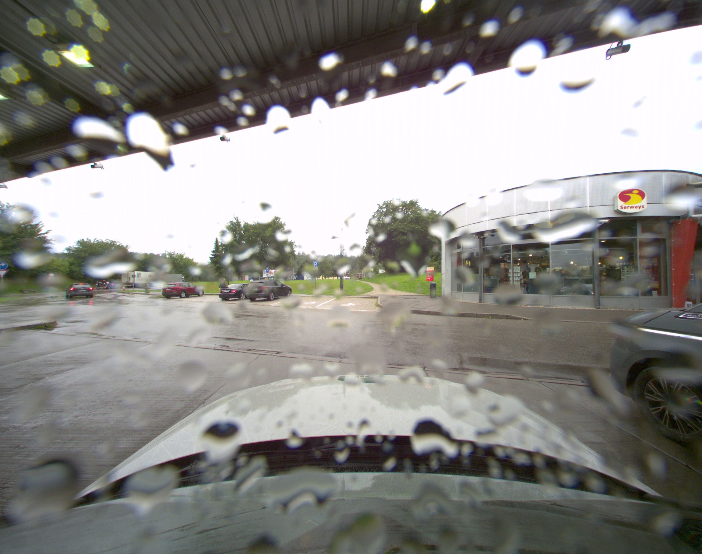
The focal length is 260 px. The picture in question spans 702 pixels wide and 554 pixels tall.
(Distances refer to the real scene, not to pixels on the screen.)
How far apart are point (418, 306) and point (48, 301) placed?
2330 inches

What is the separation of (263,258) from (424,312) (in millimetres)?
51442

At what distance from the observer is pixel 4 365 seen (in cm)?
503

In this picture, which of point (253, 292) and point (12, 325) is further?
point (253, 292)

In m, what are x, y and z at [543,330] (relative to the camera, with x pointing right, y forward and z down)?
(5.40, 7.27, 1.48)

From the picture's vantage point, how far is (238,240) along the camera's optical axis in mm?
54333

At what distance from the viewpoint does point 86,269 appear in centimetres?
5457

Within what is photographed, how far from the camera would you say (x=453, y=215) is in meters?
15.5

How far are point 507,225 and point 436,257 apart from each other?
96.8 ft

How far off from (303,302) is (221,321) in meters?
8.43

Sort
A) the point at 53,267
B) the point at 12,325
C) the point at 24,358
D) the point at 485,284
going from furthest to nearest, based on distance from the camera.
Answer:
the point at 53,267 > the point at 485,284 > the point at 12,325 > the point at 24,358

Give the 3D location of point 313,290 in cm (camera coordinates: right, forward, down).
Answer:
(-398, 2826, 145)

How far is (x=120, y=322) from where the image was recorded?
1011cm

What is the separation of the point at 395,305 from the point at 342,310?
262 cm

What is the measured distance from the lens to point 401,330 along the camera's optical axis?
24.9 feet

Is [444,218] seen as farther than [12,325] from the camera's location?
Yes

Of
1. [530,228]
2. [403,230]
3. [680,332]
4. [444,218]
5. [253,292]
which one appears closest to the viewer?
[680,332]

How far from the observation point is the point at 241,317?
429 inches

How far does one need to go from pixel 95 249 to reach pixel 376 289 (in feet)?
206

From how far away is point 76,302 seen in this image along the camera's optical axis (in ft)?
95.5

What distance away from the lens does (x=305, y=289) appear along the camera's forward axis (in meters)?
29.4

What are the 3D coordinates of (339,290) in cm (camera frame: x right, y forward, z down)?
(-106, 2580, 134)
